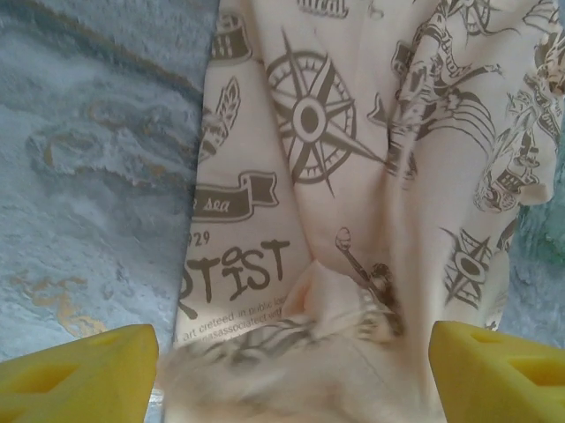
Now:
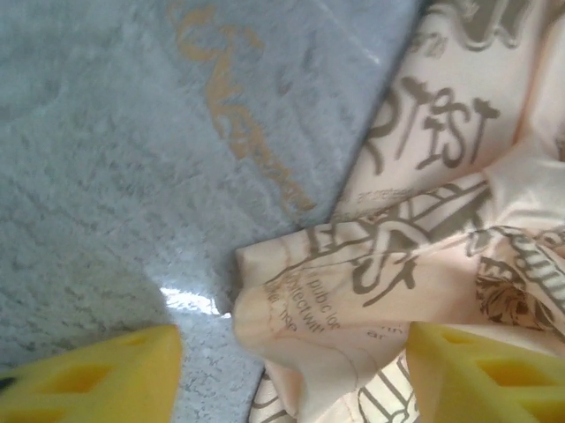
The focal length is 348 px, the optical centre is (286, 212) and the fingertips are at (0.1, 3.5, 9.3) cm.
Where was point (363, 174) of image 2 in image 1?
[181, 322]
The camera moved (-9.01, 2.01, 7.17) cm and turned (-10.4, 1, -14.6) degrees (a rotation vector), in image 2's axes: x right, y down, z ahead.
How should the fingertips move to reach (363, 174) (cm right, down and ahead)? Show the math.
In image 1: (181, 322)
Lens distortion: small
Without the rotation = (181, 322) rotated by (10.4, -1, 14.6) degrees = (162, 227)
Parallax in x = 162 - 363 = -201 px
Pixels from centre = 162 - 286 = -124 px
Depth = (focal length · move right - pixels from centre · move ahead) / parallax = (348 · (-9.01) - (-124) · 7.17) / (-201) = (-3135.48 - (-889.08)) / (-201) = -2246.4 / (-201) = 11.2 cm
Right of the camera = (x - centre x) · depth / focal length = (363 - 286) · 11.2 / 348 = 2.5 cm
Down from the camera = (y - centre y) · depth / focal length = (174 - 212) · 11.2 / 348 = -1.2 cm
Offset = (right, down, depth) - fingertips = (2.5, -1.2, 11.2) - (0.1, 3.5, 9.3) = (2.4, -4.7, 1.9) cm
Between the fingers? no
